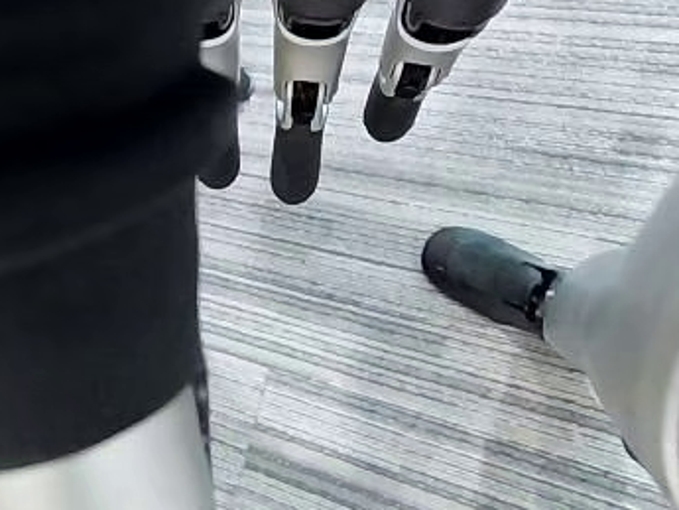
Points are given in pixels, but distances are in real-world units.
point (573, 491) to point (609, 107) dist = 33 cm
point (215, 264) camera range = 64 cm
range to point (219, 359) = 62 cm
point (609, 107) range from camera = 57 cm
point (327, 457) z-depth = 59 cm
